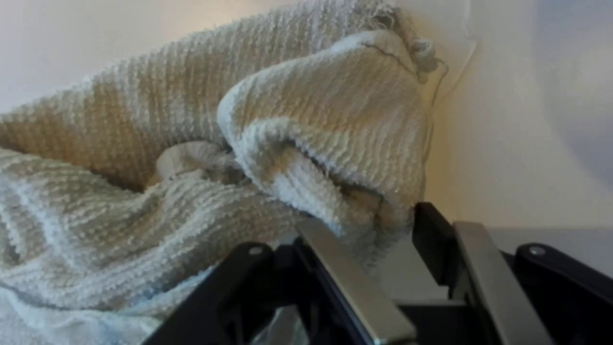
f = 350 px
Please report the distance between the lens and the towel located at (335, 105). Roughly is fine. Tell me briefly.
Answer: I'd say 14 cm.
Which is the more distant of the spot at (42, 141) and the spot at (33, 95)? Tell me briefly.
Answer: That's the spot at (33, 95).
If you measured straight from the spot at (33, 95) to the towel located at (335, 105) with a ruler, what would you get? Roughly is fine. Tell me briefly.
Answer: Approximately 18 cm.
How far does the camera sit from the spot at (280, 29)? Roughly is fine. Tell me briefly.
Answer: It's roughly 15 cm from the lens.
